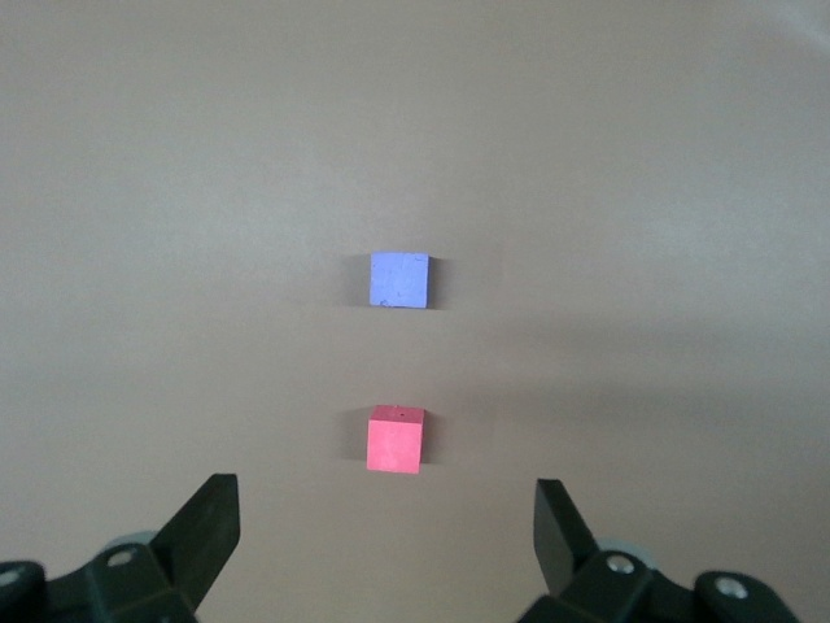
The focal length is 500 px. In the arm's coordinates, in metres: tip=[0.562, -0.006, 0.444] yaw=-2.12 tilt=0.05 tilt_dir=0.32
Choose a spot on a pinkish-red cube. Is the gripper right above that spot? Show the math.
Pinkish-red cube: at (396, 439)
Going straight down, the gripper lands at: (426, 348)
Offset right in the picture: about -0.035 m
Offset up in the picture: about -0.096 m
Picture right, in the arm's axes = (cos(yaw), sin(yaw)) = (cos(-2.12), sin(-2.12)) = (-0.522, -0.853)
Picture up, in the arm's axes = (-sin(yaw), cos(yaw)) = (0.853, -0.522)
Move = offset right * picture right + offset up * picture up = -0.035 * (-0.522, -0.853) + (-0.096) * (0.853, -0.522) = (-0.064, 0.080) m
Target = tip + move = (0.562, -0.006) + (-0.064, 0.080) = (0.498, 0.074) m
Distance to move = sqrt((-0.064)^2 + 0.080^2) = 0.102 m
Lined up (within 0.02 m)? 0.102 >= 0.02, so no
